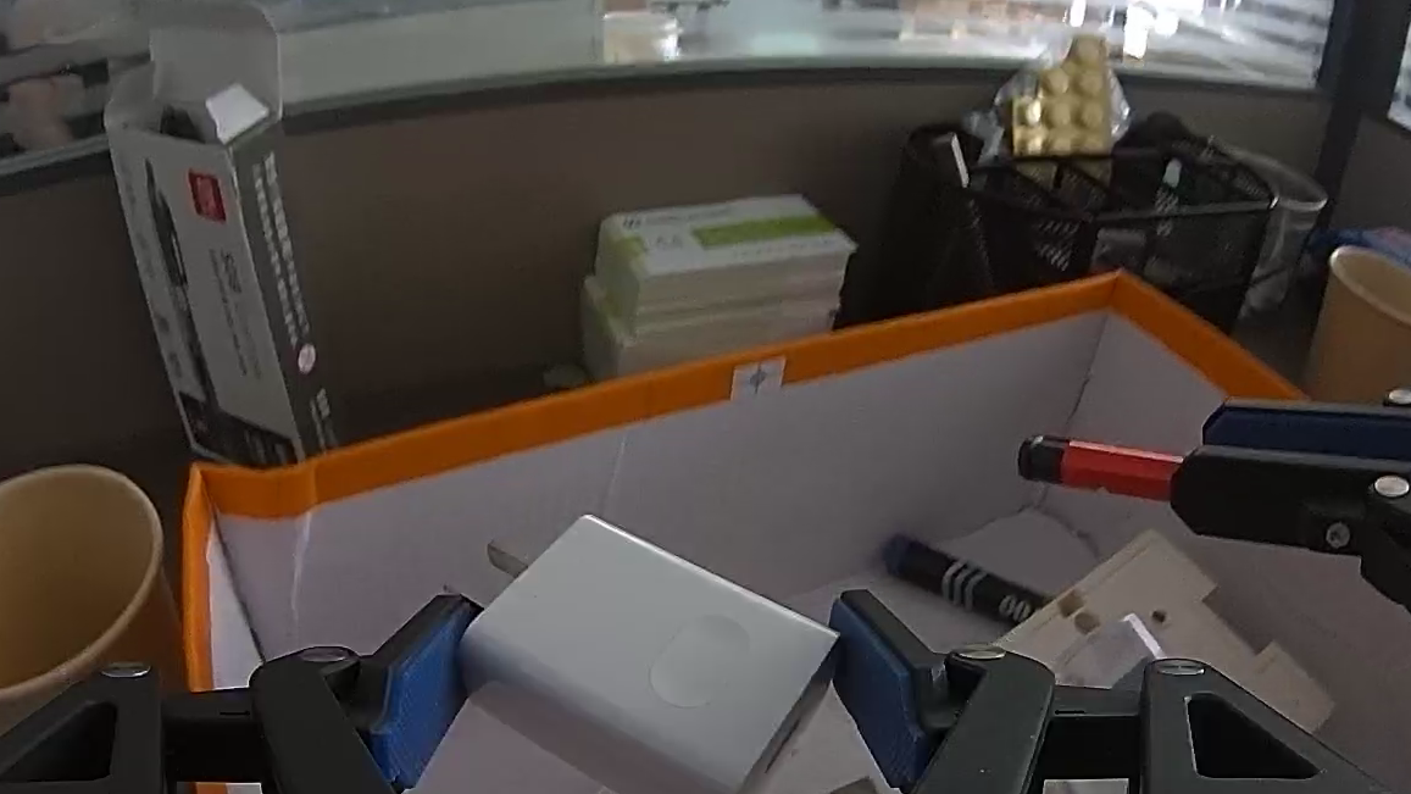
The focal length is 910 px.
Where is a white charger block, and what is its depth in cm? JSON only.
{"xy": [665, 679], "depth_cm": 12.4}
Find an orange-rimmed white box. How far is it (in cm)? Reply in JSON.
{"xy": [773, 465], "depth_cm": 25.2}
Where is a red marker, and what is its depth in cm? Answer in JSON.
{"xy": [1051, 460], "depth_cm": 19.2}
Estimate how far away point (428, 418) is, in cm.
37.7
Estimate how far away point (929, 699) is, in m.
0.097
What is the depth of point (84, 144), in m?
0.287
